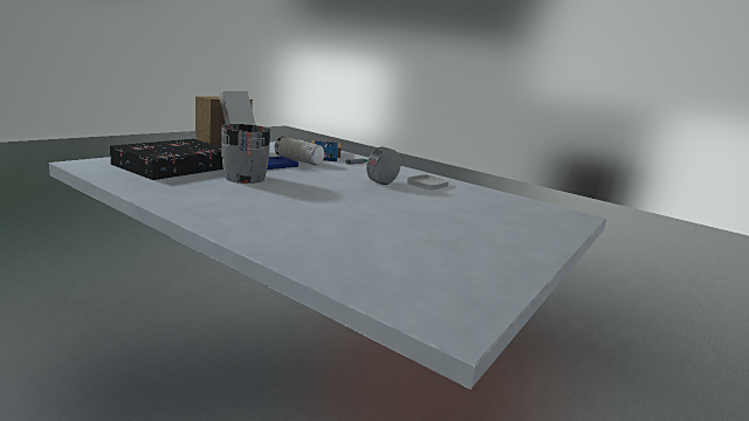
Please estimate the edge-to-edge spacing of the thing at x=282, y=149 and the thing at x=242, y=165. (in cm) 16.8
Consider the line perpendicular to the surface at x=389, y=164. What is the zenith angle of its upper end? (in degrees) 90
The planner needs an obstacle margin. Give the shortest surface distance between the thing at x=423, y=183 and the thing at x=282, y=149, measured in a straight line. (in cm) 23.4
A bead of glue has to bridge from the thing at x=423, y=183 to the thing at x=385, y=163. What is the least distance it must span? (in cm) 3.1
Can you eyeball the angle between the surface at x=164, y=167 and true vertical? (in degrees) 0
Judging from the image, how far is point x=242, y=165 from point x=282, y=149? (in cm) 28.0
